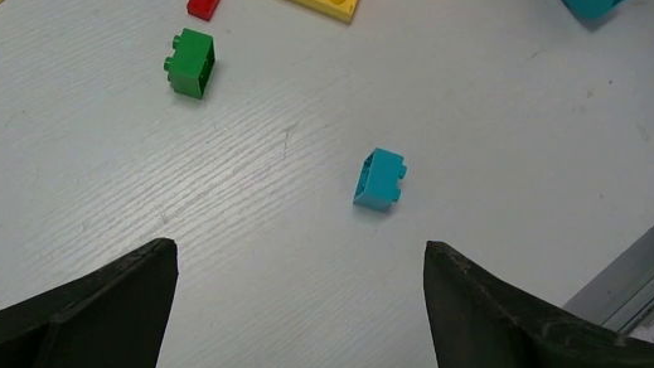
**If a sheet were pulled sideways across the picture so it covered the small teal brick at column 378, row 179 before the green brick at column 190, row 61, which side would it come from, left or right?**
Right.

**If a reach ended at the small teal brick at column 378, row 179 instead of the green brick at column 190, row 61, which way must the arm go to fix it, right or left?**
Left.

